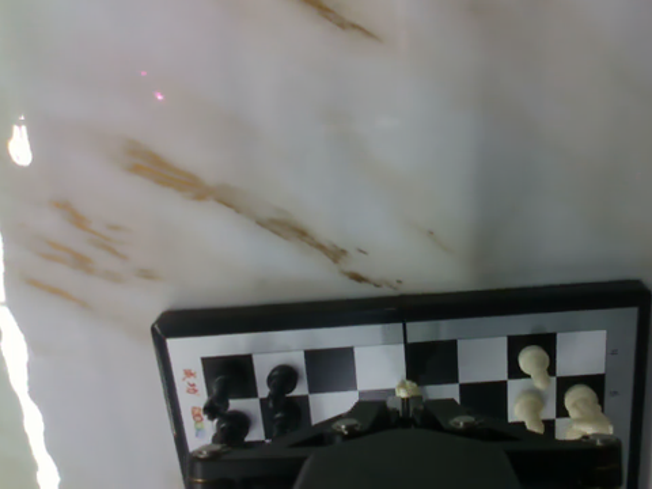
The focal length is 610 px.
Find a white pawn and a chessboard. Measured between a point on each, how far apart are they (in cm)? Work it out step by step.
White pawn: pixel (531, 357), depth ≈ 26.4 cm
Chessboard: pixel (444, 340), depth ≈ 26.6 cm
Offset in the image plane ≈ 3.8 cm
Depth offset = 26.6 − 26.4 = 0.2 cm
Total distance = √(offset in the image plane² + depth offset²) = √(3.8² + 0.2²) = 3.8 cm
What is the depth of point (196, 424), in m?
0.275
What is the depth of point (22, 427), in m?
0.290
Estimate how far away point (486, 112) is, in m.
0.250
